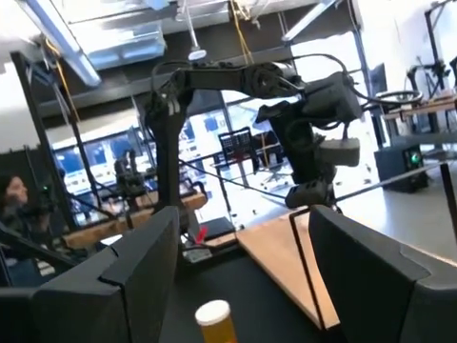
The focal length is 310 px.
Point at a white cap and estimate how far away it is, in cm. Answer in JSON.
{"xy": [211, 313], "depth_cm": 39.5}
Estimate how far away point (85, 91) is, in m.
3.990
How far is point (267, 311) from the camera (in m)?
0.477
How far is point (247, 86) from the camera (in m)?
0.485
